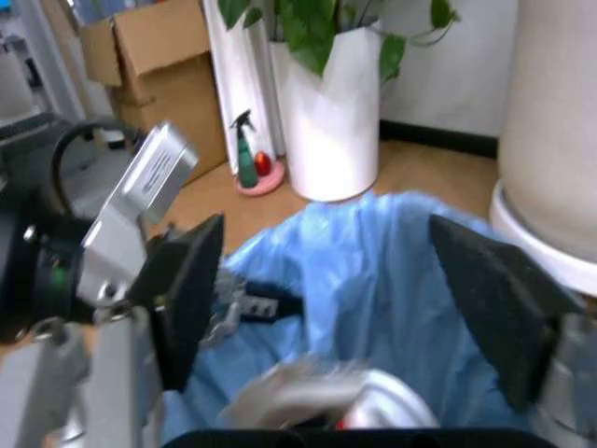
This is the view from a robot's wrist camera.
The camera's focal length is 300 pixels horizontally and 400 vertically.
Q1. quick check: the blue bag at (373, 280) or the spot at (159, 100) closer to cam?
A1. The blue bag at (373, 280)

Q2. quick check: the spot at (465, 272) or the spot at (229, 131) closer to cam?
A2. The spot at (465, 272)

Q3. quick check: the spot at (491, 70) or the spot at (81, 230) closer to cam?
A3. The spot at (81, 230)

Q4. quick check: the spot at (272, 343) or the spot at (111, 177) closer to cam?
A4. The spot at (272, 343)

